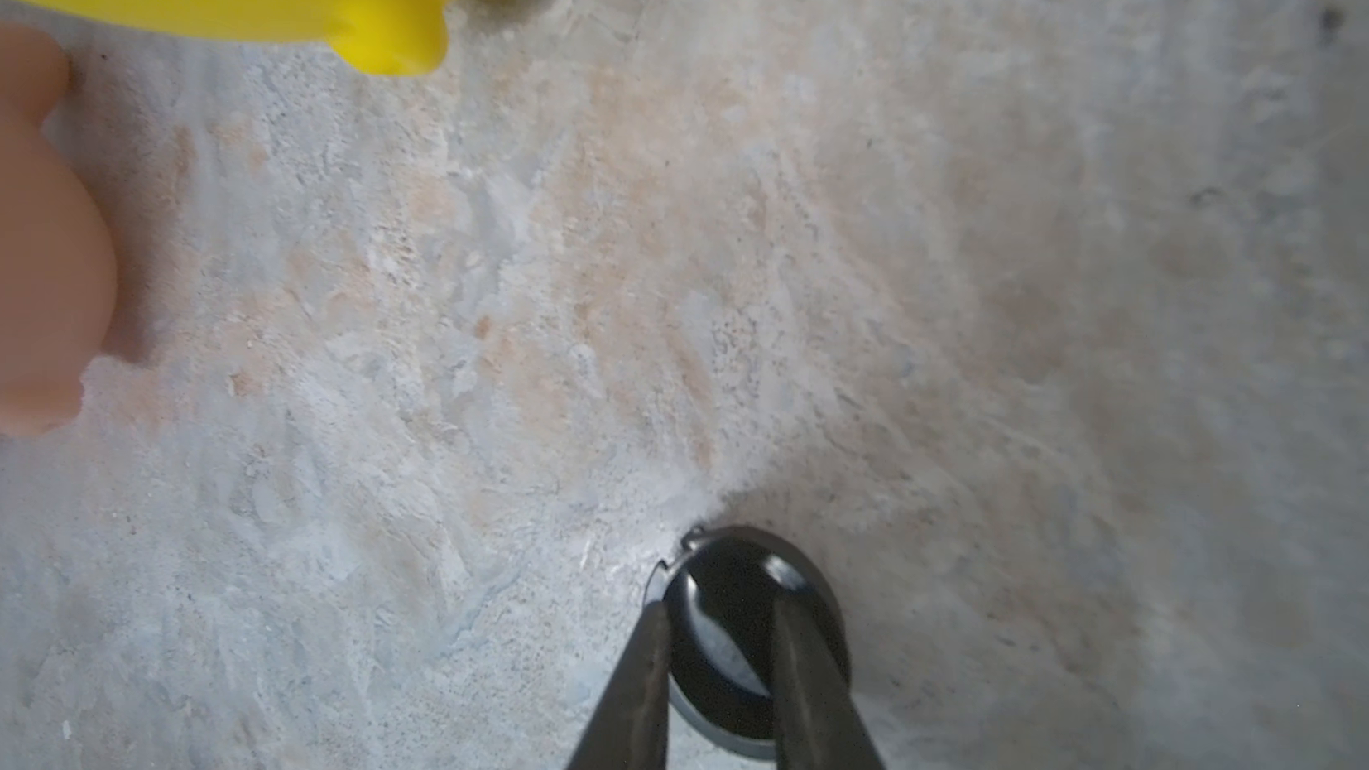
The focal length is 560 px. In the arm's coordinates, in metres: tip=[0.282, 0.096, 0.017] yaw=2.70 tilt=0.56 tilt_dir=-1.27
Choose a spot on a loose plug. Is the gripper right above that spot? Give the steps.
Loose plug: pixel (742, 560)
Spot straight below the gripper: (724, 625)
Error right in the image ≈ 0.002 m
Error up in the image ≈ 0.011 m
Image right, in the arm's axes = (cos(yaw), sin(yaw)) = (cos(2.70), sin(2.70)) = (-0.904, 0.427)
Image up, in the arm's axes = (-sin(yaw), cos(yaw)) = (-0.427, -0.904)
Move = error right × image right + error up × image up = 0.002 × (-0.904, 0.427) + 0.011 × (-0.427, -0.904) = (-0.007, -0.009) m
Target = tip + move = (0.282, 0.096) + (-0.007, -0.009) = (0.275, 0.087) m
Length of the move = √((-0.007)² + (-0.009)²) = 0.011 m
Lined up (within 0.02 m)? 0.011 < 0.02, so yes
